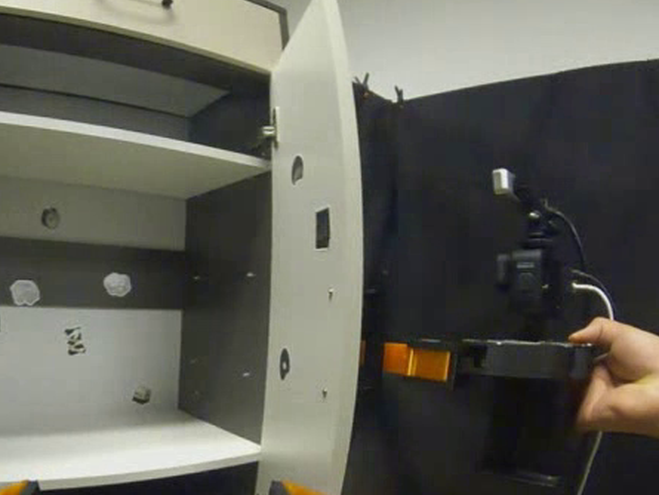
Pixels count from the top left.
Going straight from the surface at (393, 178) to the shelf located at (74, 454) covers 1.031 meters.
The estimated depth of the shelf located at (74, 454) from the camera is 0.464 meters.
Taking depth into account, the cabinet located at (79, 332) and the surface at (527, 95) are 1.374 meters apart.
Comparing the cabinet located at (79, 332) and the surface at (510, 147), the smaller distance from the camera belongs to the cabinet located at (79, 332).
The 3D distance between the surface at (242, 126) and the surface at (162, 134) comes to 0.194 meters.
The actual distance between the surface at (385, 246) and the surface at (242, 185) is close to 0.574 meters.
